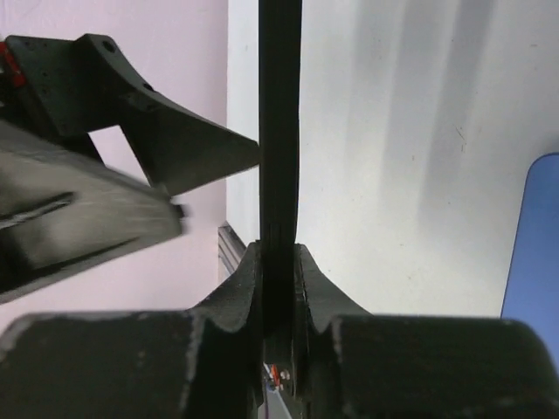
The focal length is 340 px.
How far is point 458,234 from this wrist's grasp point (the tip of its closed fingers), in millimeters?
127

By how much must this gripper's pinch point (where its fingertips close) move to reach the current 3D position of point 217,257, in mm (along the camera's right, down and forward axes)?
(-152, 91, 648)

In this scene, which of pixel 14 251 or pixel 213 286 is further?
pixel 213 286

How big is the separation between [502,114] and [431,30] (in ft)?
0.25

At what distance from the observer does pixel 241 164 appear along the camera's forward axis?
197 millimetres

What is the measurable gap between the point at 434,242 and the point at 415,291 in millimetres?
43

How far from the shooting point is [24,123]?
0.17m

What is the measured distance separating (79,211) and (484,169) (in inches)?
7.90

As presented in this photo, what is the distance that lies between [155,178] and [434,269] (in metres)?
0.19

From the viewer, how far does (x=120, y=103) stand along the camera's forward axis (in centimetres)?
19.7

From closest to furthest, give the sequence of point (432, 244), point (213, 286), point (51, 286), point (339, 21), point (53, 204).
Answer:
point (53, 204) → point (432, 244) → point (339, 21) → point (51, 286) → point (213, 286)

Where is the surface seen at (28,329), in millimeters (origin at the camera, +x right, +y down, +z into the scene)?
(-25, 12, 34)

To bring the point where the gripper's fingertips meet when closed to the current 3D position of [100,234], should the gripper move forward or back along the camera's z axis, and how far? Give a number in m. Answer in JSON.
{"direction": "back", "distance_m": 0.036}

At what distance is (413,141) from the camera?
0.24 metres

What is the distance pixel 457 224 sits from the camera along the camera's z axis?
21.3cm

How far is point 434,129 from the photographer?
0.22 metres

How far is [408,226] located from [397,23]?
146mm

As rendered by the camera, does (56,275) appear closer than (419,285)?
Yes

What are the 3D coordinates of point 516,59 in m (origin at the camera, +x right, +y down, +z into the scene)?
(0.119, -0.077, 0.172)

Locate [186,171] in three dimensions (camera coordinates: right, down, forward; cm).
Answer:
(-5.8, -2.4, 20.5)

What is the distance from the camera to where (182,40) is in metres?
0.60

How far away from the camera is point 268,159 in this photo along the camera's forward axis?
10.7 centimetres

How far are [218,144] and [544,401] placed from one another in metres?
0.18

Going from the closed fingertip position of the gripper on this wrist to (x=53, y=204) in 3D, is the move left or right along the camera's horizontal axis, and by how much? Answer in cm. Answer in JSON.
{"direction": "left", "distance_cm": 7.5}

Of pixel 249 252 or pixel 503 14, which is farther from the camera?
pixel 503 14

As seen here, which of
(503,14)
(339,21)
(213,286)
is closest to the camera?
(503,14)

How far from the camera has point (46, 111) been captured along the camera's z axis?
16.5cm
